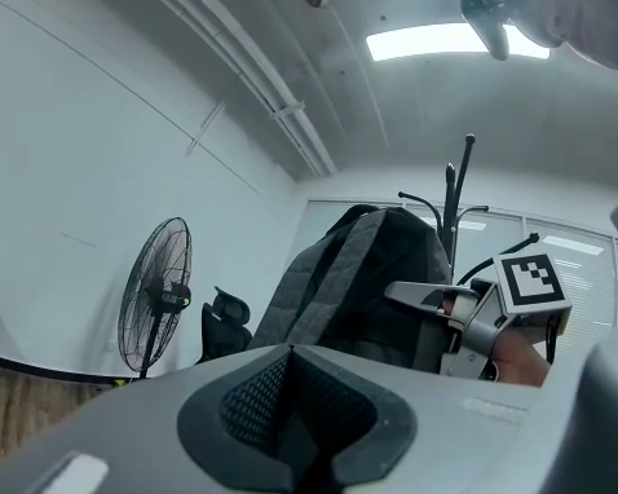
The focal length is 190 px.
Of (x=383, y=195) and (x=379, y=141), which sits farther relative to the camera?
(x=379, y=141)

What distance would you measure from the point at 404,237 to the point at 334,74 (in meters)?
2.35

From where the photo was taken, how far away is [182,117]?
1162 mm

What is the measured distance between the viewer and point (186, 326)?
1.42 m

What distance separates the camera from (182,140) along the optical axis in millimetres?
1204

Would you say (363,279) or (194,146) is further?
(194,146)

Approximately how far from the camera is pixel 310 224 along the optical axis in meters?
2.09

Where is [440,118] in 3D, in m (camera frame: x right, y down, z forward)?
(1.474, -1.414, 1.761)

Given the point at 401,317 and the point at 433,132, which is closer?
the point at 401,317

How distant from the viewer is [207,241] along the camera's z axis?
149.6 centimetres

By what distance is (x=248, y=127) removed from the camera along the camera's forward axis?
1704 millimetres

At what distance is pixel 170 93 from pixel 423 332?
1.89 metres

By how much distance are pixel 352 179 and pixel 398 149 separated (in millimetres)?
615

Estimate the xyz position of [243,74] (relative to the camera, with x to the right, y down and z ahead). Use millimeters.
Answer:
(-459, -1328, 1161)

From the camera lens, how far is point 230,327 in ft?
3.28

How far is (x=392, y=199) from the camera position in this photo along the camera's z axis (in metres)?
1.76

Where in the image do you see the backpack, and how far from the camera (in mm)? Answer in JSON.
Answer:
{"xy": [370, 277], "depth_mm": 267}

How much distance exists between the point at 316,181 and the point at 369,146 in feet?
2.44
